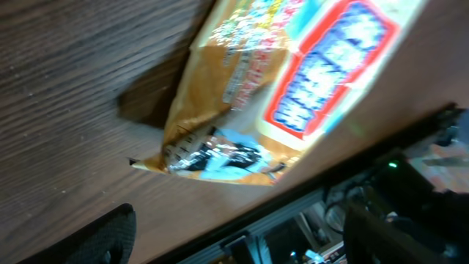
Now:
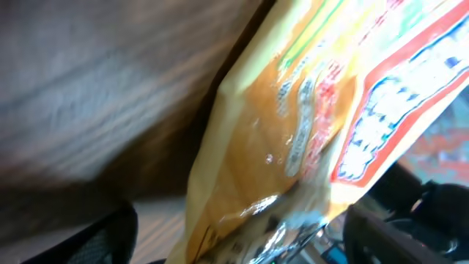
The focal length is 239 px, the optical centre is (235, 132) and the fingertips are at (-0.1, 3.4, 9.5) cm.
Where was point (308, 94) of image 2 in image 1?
[247, 57]
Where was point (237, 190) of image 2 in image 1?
[193, 104]
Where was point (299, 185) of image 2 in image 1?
[231, 110]
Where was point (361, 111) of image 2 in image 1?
[294, 75]
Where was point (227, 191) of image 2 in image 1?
[188, 104]
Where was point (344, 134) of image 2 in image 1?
[274, 87]
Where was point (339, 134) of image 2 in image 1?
[270, 84]
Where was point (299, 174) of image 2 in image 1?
[231, 103]
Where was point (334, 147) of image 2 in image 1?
[266, 94]
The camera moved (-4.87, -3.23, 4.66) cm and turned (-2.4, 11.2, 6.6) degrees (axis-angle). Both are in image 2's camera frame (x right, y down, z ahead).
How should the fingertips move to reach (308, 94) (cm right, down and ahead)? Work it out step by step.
Same point in image 1: (247, 57)
Lens distortion: small
Without the rotation = (247, 57) rotated by (2.4, -11.2, -6.6) degrees = (190, 47)
Parallax in x = 190 - 308 = -118 px
Pixels from centre = 190 - 235 = -45 px
Depth = (focal length * move right - pixels from centre * move ahead) / parallax = (239 * (-4.87) - (-45) * 4.66) / (-118) = (-1163.93 - (-209.7)) / (-118) = -954.23 / (-118) = 8.1 cm
Right of the camera = (x - centre x) * depth / focal length = (308 - 235) * 8.1 / 239 = 2.5 cm
Down from the camera = (y - centre y) * depth / focal length = (94 - 132) * 8.1 / 239 = -1.3 cm
From the fingertips = (right, down, depth) - fingertips = (2.5, -1.3, 8.1) - (-0.1, 3.4, 9.5) = (2.6, -4.7, -1.4) cm
Would the fingertips close on that exact spot? no
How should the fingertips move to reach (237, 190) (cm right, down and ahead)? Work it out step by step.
Same point in image 1: (193, 104)
Lens distortion: small
Without the rotation = (193, 104) rotated by (2.4, -11.2, -6.6) degrees = (138, 100)
Parallax in x = 138 - 237 = -99 px
Pixels from centre = 138 - 235 = -97 px
Depth = (focal length * move right - pixels from centre * move ahead) / parallax = (239 * (-4.87) - (-97) * 4.66) / (-99) = (-1163.93 - (-452.02)) / (-99) = -711.91 / (-99) = 7.2 cm
Right of the camera = (x - centre x) * depth / focal length = (237 - 235) * 7.2 / 239 = 0.1 cm
Down from the camera = (y - centre y) * depth / focal length = (190 - 132) * 7.2 / 239 = 1.7 cm
From the fingertips = (right, down, depth) - fingertips = (0.1, 1.7, 7.2) - (-0.1, 3.4, 9.5) = (0.2, -1.7, -2.3) cm
Would the fingertips close on that exact spot? no
